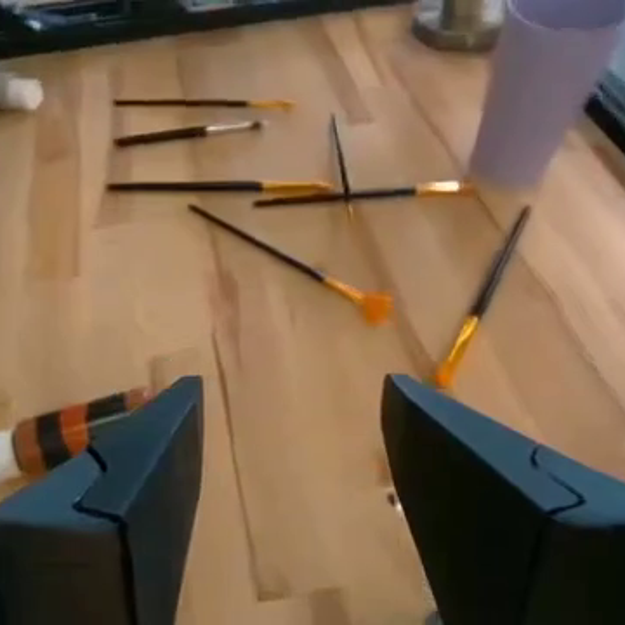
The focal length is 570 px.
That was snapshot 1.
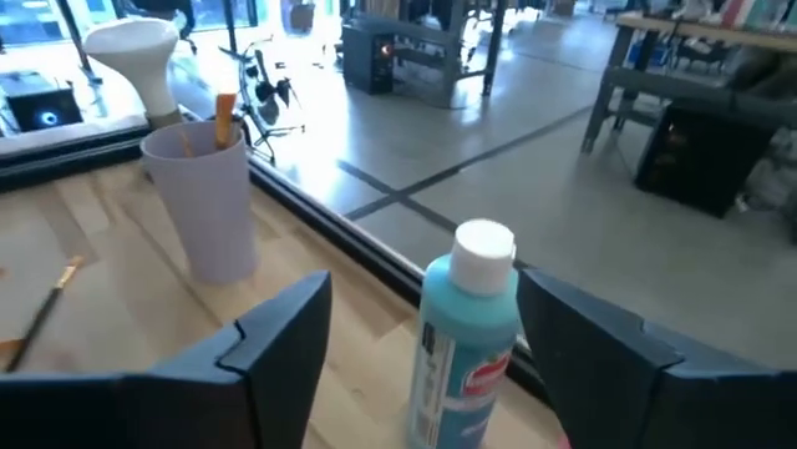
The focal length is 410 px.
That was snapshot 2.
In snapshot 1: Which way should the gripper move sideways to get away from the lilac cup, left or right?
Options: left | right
left
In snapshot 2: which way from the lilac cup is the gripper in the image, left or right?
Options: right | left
right
